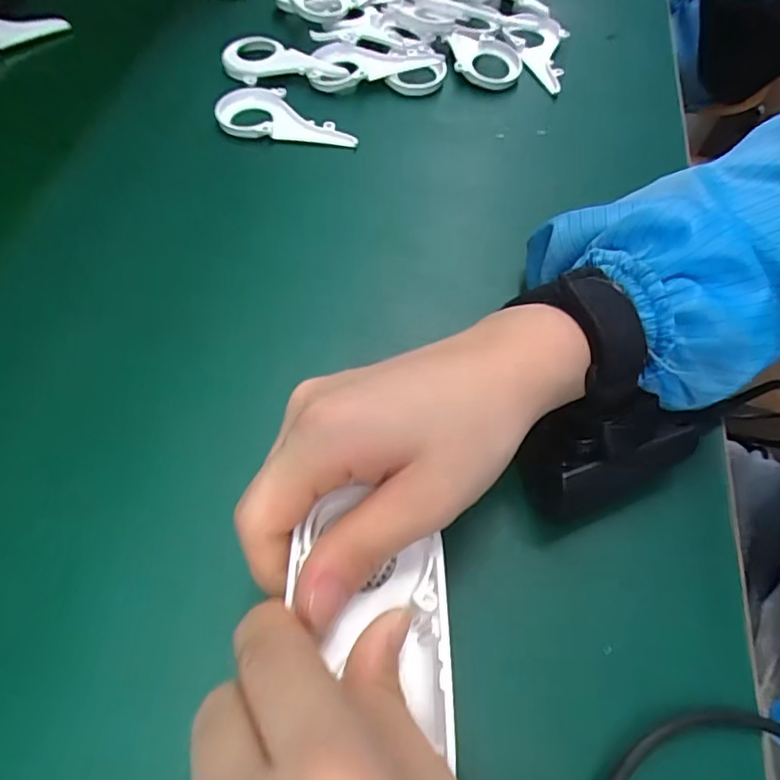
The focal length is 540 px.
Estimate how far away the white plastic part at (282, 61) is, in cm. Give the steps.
Edges: (229, 77), (346, 68)
Physical size ≈ 8.0 cm
Apparent size = √((346 - 229)² + (77 - 68)²) = 117 px
Distance = focal length · physical size / apparent size = 540 · 8.0 / 117 = 36.9 cm
